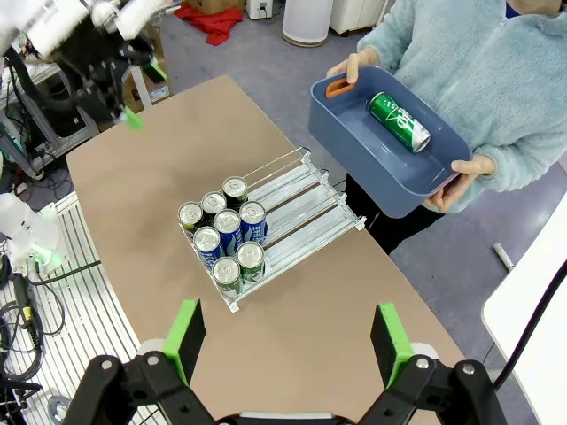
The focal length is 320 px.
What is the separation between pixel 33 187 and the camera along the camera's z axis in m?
1.67

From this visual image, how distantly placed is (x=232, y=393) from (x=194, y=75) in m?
2.23

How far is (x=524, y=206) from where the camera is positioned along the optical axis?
6.383ft

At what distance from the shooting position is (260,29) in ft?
8.18

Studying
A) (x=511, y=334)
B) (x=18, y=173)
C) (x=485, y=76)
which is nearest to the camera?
(x=485, y=76)

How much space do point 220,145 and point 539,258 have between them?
1055 mm

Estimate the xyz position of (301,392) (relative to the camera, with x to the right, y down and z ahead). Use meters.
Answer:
(0.040, 0.362, 0.604)

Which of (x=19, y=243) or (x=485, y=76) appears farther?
(x=19, y=243)

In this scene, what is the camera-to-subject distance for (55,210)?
2.821 ft

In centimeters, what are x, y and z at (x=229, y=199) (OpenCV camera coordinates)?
(-11.1, -4.4, 66.8)

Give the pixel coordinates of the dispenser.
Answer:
(267, 227)

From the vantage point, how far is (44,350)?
2.258ft

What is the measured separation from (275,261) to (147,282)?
0.30 m

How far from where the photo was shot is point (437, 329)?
670mm

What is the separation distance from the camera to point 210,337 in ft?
2.11

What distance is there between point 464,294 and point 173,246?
168.7 centimetres

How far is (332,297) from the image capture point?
697 mm

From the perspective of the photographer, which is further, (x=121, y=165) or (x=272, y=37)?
(x=272, y=37)
